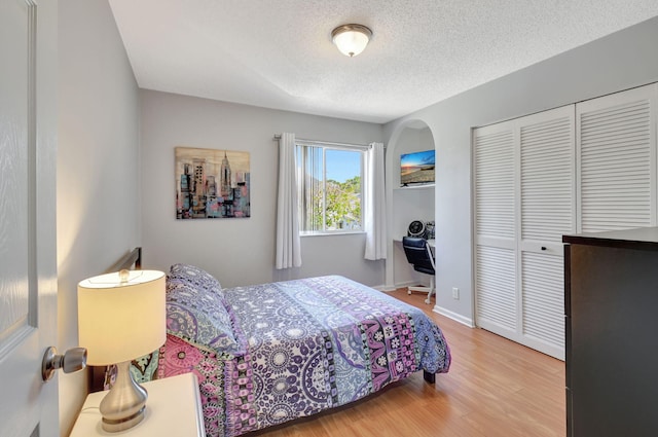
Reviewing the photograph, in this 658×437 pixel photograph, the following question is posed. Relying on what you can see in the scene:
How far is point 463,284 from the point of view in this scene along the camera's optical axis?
3311 mm

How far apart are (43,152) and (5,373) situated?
42 centimetres

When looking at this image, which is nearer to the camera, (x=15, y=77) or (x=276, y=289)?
(x=15, y=77)

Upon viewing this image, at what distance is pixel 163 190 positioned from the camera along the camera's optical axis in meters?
3.22

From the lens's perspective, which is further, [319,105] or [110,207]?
[319,105]

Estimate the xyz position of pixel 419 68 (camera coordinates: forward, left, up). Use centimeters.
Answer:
(267, -81, 134)

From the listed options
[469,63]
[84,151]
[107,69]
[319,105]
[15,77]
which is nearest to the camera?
[15,77]

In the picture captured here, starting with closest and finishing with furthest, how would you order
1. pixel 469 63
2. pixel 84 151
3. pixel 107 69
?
1. pixel 84 151
2. pixel 107 69
3. pixel 469 63

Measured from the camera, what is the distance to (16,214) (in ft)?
1.72

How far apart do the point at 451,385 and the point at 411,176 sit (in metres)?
2.97

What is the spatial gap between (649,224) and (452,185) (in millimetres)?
1639

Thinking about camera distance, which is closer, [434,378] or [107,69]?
[107,69]

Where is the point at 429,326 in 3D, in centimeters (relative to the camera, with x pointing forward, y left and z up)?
(217, -73, -78)

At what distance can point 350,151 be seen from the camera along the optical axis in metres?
4.36

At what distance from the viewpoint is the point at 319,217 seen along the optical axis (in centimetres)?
417

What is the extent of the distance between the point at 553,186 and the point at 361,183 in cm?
240

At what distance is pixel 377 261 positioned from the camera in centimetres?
453

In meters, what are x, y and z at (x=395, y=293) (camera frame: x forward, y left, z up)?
(4.42, -0.98, -1.11)

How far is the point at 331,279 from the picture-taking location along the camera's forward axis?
313cm

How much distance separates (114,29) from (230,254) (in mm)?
2288

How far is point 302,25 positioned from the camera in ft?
6.64

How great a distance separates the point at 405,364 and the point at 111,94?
257 cm

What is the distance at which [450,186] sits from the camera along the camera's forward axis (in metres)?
3.45
